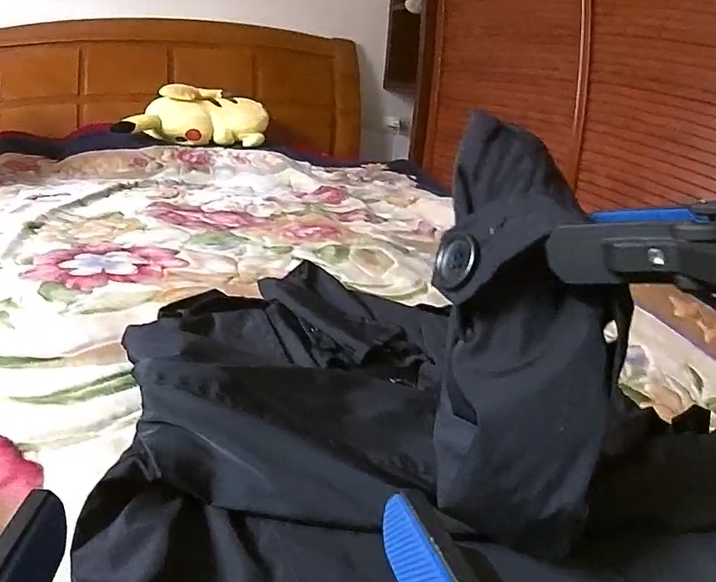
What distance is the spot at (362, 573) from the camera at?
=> 22.1cm
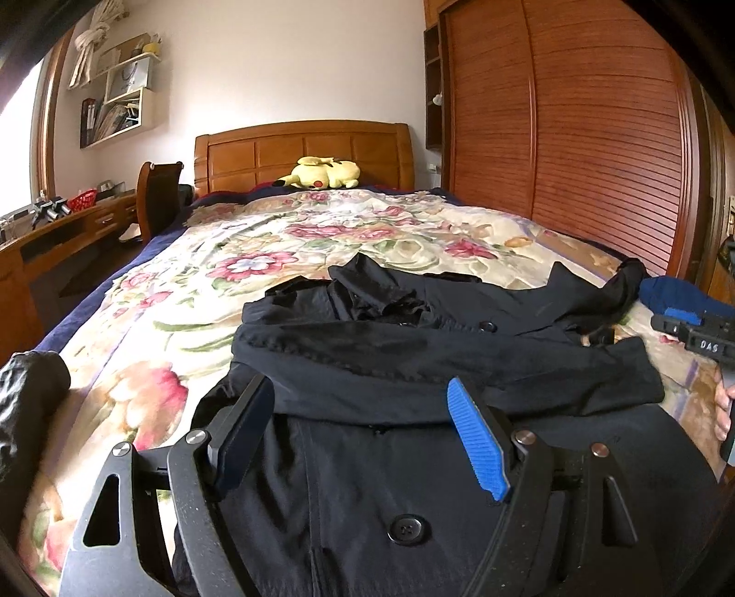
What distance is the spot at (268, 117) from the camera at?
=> 147.3cm
